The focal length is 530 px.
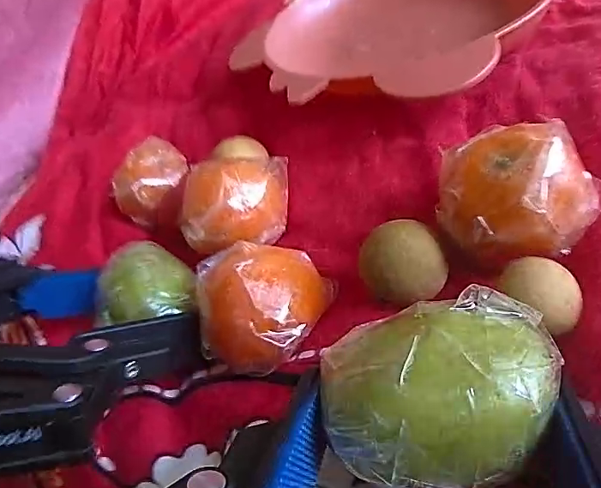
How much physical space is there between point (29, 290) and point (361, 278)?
0.135 m

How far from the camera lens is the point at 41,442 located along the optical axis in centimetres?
11.5

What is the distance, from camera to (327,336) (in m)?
0.157

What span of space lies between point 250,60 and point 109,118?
163 mm

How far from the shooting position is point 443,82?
0.171 m

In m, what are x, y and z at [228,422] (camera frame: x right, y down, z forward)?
(-0.024, 0.054, 0.156)

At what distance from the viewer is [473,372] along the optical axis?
0.298 ft

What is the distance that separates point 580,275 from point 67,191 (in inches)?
10.64

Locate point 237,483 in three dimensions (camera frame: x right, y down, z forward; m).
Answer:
(-0.012, 0.039, 0.082)

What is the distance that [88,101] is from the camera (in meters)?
0.414

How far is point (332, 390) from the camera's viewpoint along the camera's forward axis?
0.351 ft

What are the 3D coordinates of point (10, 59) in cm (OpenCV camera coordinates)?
(-27.3, -16.1, 40.6)

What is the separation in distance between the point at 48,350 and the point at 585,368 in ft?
0.467

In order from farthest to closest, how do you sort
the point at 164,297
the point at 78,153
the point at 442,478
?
the point at 78,153
the point at 164,297
the point at 442,478

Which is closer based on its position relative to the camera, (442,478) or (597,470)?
(597,470)

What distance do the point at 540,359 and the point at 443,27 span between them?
7.89 inches

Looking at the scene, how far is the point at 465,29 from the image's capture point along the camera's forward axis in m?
0.232

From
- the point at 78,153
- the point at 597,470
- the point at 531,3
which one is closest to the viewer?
the point at 597,470

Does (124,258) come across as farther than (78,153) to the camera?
No

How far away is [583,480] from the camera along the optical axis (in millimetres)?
70

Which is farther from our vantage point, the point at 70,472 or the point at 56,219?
the point at 56,219

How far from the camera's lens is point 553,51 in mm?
182
